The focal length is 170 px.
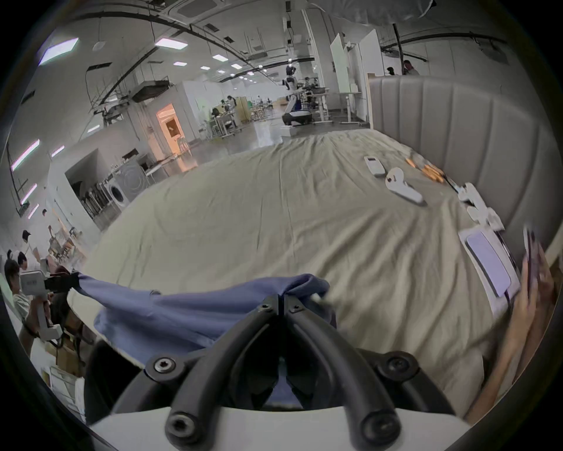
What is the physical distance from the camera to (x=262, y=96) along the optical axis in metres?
5.294

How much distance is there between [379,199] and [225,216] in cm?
44.5

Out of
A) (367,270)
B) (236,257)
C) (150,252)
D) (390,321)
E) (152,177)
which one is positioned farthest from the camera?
(152,177)

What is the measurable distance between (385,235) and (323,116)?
4.279 m

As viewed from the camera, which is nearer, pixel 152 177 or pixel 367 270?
pixel 367 270

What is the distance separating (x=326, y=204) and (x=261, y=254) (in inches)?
8.32

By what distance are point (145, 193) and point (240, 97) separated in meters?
6.468

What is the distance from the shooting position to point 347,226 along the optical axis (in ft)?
1.157

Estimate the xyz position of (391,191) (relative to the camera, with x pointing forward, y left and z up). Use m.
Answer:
(0.404, -0.316, 0.098)

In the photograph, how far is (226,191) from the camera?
0.610 meters

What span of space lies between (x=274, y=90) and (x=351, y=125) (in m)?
4.289

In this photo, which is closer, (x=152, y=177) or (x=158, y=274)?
(x=158, y=274)

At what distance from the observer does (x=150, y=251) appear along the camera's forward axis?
1.456 feet

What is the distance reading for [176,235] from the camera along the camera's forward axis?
1.559 feet

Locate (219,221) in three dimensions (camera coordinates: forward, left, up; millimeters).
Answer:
(471, 185, 11)

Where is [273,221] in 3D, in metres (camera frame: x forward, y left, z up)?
(0.419, 0.021, 0.010)

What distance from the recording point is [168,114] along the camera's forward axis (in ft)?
16.330

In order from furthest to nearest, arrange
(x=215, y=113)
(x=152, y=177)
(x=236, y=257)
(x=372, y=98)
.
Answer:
(x=215, y=113), (x=152, y=177), (x=372, y=98), (x=236, y=257)

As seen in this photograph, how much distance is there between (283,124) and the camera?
3969 mm

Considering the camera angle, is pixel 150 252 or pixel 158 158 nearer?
pixel 150 252

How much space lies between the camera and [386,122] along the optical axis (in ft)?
2.207

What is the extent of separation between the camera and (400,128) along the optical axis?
57.5cm

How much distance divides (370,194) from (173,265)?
1.866 ft
